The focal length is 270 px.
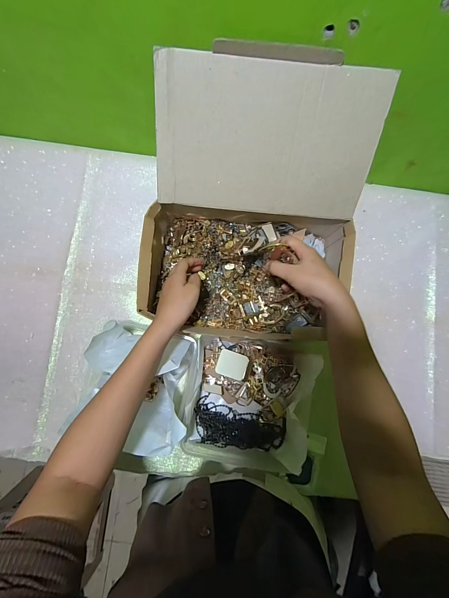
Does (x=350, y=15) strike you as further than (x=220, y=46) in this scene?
No

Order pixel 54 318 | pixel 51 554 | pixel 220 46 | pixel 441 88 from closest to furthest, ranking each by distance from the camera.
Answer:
pixel 51 554 < pixel 220 46 < pixel 441 88 < pixel 54 318

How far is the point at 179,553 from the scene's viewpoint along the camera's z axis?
0.25 meters

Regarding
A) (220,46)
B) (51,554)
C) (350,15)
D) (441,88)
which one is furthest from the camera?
(441,88)

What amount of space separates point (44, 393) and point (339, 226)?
0.60m

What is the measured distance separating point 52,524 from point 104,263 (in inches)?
16.34

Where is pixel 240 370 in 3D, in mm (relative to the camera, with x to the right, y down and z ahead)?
(27, 120, 460)

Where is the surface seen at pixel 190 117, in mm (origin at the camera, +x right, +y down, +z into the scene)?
(-48, -256, 386)

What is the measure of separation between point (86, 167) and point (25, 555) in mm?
594

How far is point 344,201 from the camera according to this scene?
0.43 meters

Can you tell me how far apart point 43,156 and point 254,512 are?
2.389 ft

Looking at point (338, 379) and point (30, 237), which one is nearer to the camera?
point (338, 379)

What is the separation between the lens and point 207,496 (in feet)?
1.10

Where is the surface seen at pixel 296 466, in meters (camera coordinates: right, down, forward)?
(0.110, 0.256, 0.418)

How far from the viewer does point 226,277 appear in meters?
0.51

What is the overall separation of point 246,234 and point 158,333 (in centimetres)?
27.0

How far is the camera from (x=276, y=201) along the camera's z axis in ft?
1.43

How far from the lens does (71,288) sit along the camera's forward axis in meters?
0.53

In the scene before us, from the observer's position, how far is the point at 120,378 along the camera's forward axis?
0.33m

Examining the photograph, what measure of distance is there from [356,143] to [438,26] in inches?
4.97

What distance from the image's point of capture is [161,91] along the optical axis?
0.37 m

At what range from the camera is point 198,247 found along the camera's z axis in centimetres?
51.8

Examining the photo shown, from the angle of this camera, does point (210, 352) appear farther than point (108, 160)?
No
